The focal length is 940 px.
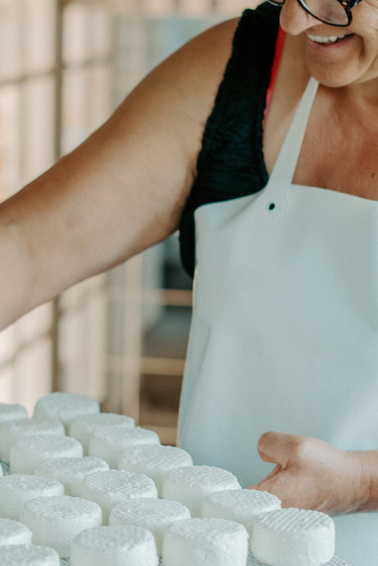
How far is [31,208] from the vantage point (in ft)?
4.28

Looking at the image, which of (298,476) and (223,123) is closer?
(298,476)

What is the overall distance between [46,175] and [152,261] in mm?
4177

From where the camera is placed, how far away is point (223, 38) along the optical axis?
52.7 inches

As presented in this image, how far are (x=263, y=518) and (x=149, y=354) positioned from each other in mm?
4570

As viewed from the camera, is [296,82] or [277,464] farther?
[296,82]

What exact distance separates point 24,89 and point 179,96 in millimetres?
3491

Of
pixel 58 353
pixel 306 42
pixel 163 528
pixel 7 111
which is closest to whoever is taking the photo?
pixel 163 528

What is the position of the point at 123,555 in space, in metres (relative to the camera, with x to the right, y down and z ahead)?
(-0.06, 0.27, 0.93)

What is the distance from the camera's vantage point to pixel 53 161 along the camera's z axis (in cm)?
512

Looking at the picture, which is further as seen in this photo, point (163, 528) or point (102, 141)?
point (102, 141)

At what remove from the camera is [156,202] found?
133 centimetres

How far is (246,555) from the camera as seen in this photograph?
100cm

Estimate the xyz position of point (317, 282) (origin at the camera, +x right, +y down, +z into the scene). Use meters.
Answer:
(0.17, 0.00, 1.25)

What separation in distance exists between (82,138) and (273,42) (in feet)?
12.7

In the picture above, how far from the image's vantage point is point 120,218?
1.32 m

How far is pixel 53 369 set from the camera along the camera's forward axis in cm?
531

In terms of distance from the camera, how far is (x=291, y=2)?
43.6 inches

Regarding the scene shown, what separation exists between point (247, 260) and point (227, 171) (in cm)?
13

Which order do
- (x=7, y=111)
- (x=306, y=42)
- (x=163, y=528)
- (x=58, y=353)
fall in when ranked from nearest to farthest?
(x=163, y=528) → (x=306, y=42) → (x=7, y=111) → (x=58, y=353)

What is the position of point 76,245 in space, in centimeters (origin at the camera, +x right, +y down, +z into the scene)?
(-16, -5, 132)

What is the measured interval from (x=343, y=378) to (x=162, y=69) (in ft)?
1.64

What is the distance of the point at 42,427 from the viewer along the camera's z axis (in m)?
1.31
